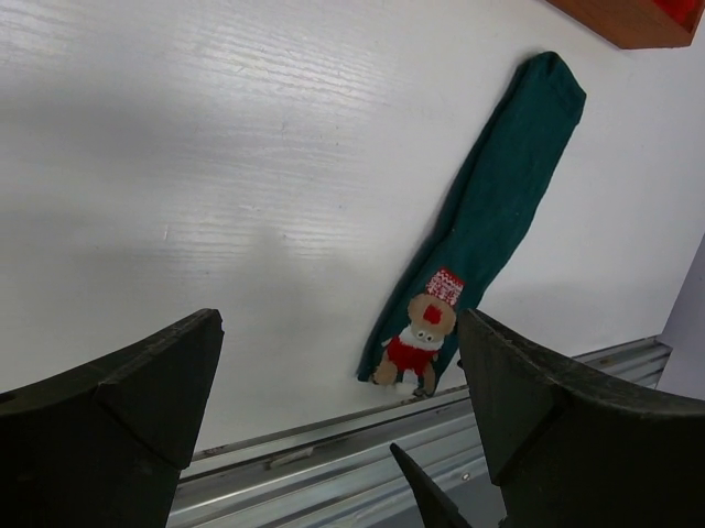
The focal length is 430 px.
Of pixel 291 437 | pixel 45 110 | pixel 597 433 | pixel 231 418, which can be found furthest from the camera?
pixel 291 437

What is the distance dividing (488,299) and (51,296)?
30.4cm

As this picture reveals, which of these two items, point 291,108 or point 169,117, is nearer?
point 169,117

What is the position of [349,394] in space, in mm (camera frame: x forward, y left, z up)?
(308, 4, -89)

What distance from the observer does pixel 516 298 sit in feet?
1.276

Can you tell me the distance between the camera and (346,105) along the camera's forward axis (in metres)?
0.229

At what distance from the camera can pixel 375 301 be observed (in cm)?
29.1

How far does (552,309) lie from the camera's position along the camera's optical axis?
1.427 feet

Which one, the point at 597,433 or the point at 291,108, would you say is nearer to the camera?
the point at 597,433

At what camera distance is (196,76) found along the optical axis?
184mm

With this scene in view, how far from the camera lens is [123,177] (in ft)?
0.597

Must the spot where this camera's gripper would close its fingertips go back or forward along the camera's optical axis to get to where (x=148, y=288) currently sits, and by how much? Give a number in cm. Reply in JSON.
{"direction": "forward", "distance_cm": 5.4}

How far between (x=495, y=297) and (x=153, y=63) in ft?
0.986

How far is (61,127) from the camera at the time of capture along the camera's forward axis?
16.4cm

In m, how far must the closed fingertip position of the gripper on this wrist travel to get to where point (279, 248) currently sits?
0.098

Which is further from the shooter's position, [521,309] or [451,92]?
[521,309]

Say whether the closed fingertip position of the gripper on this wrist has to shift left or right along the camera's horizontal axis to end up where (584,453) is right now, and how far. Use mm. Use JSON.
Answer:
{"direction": "right", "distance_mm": 43}

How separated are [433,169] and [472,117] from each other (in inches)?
1.75

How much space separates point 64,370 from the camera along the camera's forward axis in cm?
19.5

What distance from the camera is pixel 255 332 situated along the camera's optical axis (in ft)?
0.806

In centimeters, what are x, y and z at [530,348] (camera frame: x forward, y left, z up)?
(10.2, -4.2, -1.9)

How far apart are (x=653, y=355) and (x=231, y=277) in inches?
27.86

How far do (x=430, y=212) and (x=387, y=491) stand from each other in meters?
0.251

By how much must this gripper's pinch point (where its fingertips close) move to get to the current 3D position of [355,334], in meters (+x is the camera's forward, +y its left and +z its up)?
(0.141, -0.006, -0.027)

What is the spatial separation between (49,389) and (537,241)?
14.52 inches

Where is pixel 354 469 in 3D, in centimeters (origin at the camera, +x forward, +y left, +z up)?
(34.4, 0.1, -16.0)

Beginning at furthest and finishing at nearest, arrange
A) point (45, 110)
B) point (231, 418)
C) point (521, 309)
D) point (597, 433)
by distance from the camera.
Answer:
1. point (521, 309)
2. point (231, 418)
3. point (45, 110)
4. point (597, 433)
